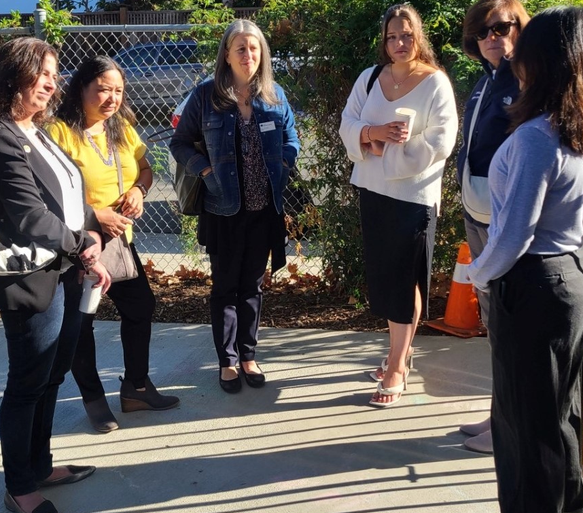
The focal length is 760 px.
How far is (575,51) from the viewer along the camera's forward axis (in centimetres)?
224

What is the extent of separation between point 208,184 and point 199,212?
0.67 ft

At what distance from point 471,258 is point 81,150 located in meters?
2.02

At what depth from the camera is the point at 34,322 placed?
9.52 ft

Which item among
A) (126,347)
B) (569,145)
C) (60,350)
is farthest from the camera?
(126,347)

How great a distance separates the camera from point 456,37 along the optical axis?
4853 mm

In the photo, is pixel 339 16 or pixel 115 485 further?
pixel 339 16

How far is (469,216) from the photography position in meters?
3.48

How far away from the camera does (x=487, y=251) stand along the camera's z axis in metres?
2.40

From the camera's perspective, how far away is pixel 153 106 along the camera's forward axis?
325 inches

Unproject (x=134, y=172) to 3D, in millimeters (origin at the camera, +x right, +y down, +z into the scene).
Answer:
(-797, -425, 3837)

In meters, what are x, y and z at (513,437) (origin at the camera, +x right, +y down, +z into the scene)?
(0.73, 0.60, 2.50)

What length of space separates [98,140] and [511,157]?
6.98 feet

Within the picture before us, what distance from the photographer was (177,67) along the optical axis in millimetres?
7710

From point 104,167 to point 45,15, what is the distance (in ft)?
9.98

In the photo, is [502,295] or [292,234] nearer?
[502,295]

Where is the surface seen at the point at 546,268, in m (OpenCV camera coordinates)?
(0.79, 0.04, 2.34)

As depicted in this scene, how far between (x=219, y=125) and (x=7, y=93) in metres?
1.34

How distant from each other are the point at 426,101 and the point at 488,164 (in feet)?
2.13

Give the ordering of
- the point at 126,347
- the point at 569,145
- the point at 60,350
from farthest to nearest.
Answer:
1. the point at 126,347
2. the point at 60,350
3. the point at 569,145

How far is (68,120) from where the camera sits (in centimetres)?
359

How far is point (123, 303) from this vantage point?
3931mm

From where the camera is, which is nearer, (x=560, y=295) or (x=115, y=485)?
(x=560, y=295)
